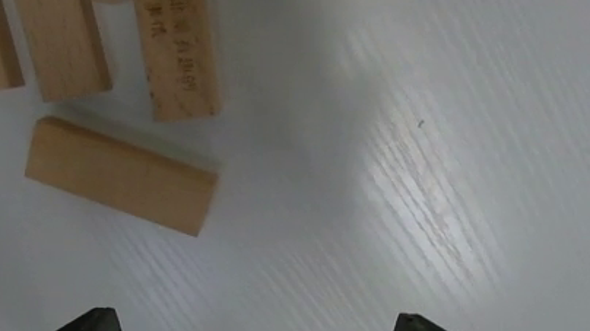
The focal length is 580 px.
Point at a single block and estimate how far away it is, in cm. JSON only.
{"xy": [123, 174], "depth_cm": 23.2}
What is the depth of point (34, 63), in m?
0.22
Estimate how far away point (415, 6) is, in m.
0.22
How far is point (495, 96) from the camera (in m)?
0.23
